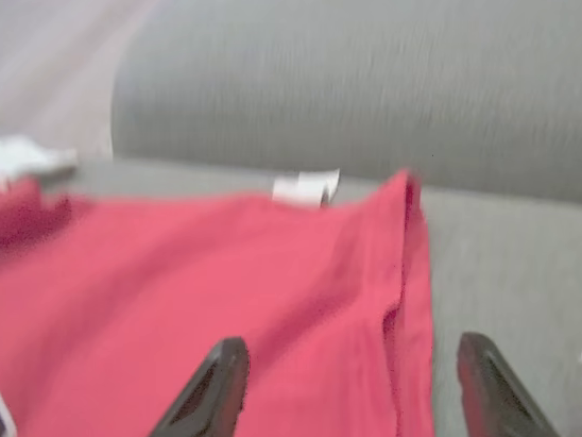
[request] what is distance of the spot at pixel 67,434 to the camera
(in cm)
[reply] 17.5 cm.
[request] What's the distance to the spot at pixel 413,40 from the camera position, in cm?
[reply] 41.6 cm.
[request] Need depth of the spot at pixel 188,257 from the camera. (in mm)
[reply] 244 mm.
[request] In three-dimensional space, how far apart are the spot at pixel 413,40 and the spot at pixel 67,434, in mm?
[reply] 359 mm.
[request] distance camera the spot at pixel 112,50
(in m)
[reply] 1.242 m.
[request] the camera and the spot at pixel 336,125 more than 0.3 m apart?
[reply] Yes.
